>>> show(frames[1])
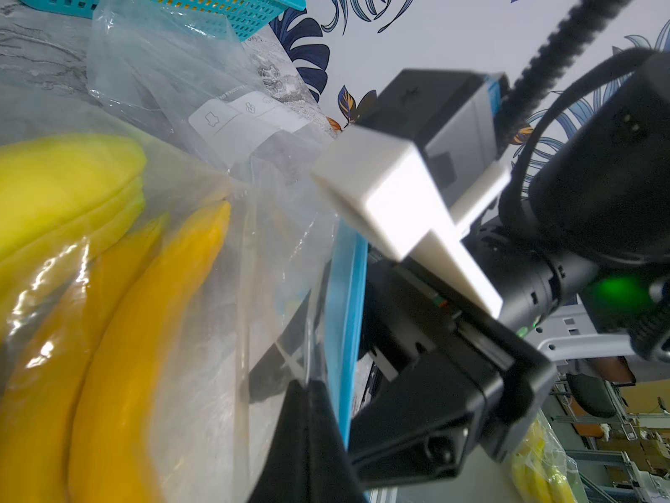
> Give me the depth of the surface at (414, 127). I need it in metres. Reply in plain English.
The surface at (414, 127) lies at roughly 0.074 m from the camera.
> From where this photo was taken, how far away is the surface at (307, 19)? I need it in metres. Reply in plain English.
The range from the camera to the surface at (307, 19) is 0.554 m.
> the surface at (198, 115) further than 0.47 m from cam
no
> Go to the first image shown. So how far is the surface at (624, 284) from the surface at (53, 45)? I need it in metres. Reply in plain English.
From the surface at (624, 284) to the surface at (53, 45) it is 0.420 m.
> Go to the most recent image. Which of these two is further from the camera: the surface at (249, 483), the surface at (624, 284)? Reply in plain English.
Depth comparison of the surface at (249, 483) and the surface at (624, 284): the farther is the surface at (249, 483).
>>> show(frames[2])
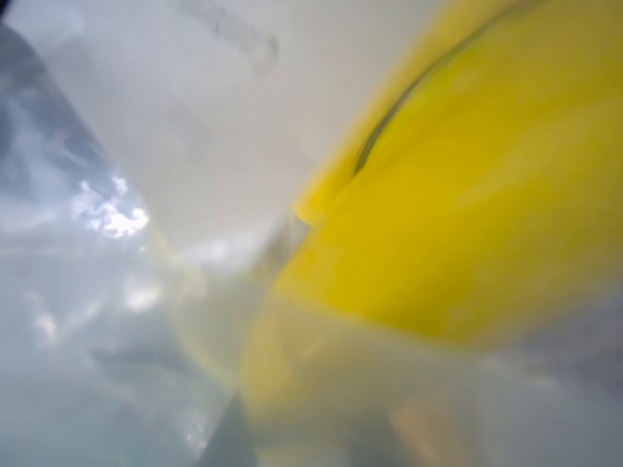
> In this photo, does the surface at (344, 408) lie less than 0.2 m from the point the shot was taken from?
yes
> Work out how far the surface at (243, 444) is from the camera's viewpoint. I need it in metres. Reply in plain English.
The depth at the surface at (243, 444) is 0.063 m.
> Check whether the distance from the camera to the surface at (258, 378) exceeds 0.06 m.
yes
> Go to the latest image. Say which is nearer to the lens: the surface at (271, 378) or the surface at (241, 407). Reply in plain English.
Out of the surface at (271, 378) and the surface at (241, 407), closest to the camera is the surface at (271, 378).
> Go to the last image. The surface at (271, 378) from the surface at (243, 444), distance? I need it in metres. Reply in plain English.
The vector from the surface at (271, 378) to the surface at (243, 444) has a length of 0.067 m.
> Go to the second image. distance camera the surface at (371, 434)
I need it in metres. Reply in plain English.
The surface at (371, 434) is at a depth of 0.066 m.
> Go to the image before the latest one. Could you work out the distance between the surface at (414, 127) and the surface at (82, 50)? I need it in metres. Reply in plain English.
The actual distance between the surface at (414, 127) and the surface at (82, 50) is close to 0.323 m.
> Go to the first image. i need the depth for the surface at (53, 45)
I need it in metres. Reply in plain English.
The distance from the camera to the surface at (53, 45) is 0.208 m.
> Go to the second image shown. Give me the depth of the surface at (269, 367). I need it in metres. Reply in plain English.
The camera is separated from the surface at (269, 367) by 0.130 m.
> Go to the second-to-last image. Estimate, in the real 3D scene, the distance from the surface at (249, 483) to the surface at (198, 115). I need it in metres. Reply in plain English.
The distance of the surface at (249, 483) from the surface at (198, 115) is about 0.274 m.
